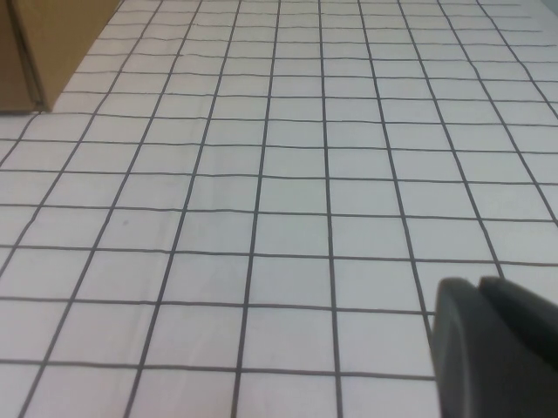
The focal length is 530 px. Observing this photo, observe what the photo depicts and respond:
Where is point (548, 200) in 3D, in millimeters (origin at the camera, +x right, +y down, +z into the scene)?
(182, -9, 350)

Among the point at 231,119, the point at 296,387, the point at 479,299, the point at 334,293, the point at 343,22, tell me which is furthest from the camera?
the point at 343,22

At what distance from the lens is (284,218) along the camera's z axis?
33.8 centimetres

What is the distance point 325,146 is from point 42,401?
254 mm

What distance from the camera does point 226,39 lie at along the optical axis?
54.9 cm

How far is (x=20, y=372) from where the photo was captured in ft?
0.840

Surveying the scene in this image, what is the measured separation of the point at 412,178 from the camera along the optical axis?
369 millimetres

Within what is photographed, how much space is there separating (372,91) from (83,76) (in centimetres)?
26.3

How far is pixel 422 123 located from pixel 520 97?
100mm

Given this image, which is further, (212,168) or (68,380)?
(212,168)

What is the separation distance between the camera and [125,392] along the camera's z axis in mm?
248

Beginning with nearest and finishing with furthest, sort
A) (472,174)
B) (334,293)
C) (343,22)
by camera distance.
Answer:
(334,293)
(472,174)
(343,22)

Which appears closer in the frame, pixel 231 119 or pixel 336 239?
pixel 336 239

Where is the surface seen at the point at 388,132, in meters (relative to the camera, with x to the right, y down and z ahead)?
(0.091, -0.065, 0.414)

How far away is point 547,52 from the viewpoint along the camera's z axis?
0.519 m

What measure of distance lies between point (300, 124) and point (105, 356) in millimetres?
241

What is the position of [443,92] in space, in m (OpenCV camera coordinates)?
(0.149, -0.106, 0.461)

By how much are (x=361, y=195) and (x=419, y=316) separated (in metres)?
0.103

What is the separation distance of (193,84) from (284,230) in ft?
0.688

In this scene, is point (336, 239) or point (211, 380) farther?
point (336, 239)

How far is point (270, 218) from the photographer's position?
338mm

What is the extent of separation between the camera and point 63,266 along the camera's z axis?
0.309m

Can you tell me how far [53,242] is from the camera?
1.062ft
